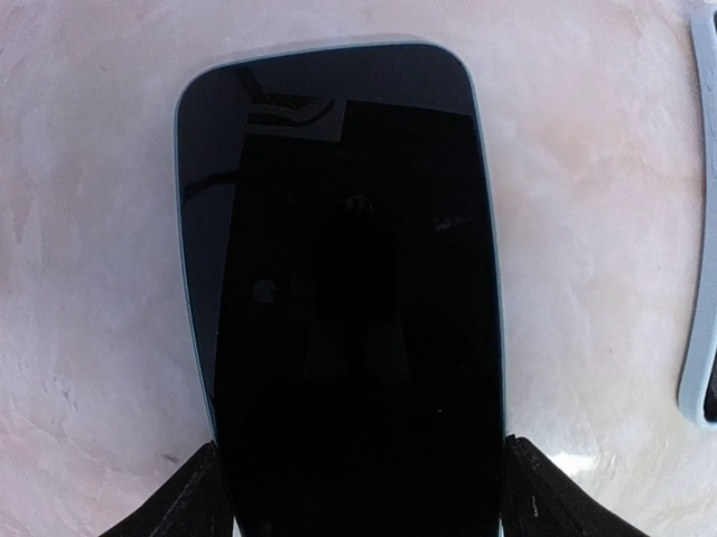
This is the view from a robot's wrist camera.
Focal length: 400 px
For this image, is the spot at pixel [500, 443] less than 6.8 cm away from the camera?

No.

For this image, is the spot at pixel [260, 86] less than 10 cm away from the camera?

Yes.

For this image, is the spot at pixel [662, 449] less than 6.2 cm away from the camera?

No.

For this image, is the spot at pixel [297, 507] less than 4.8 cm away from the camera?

No.

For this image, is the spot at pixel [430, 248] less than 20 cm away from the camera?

Yes.

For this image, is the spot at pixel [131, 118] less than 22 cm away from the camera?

Yes.

